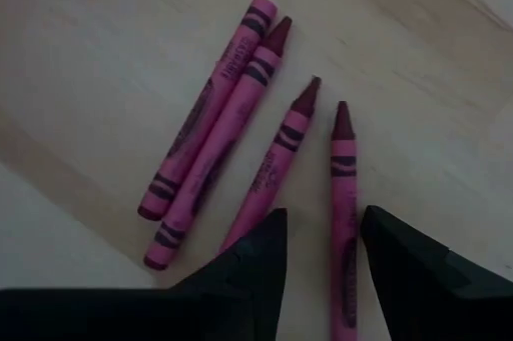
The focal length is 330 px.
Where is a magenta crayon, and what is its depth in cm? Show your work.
Position in the image: (176, 165)
Edge pixels: (147, 218), (267, 0)
Apparent span = sqrt((267 - 147)**2 + (218 - 0)**2) = 249 px
True span ~ 7.8 cm
Depth = focal length * true span / apparent span = 330 * 7.8 / 249 = 10.3 cm
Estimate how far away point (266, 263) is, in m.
0.069
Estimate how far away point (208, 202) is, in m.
0.107
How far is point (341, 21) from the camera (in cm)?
10.4
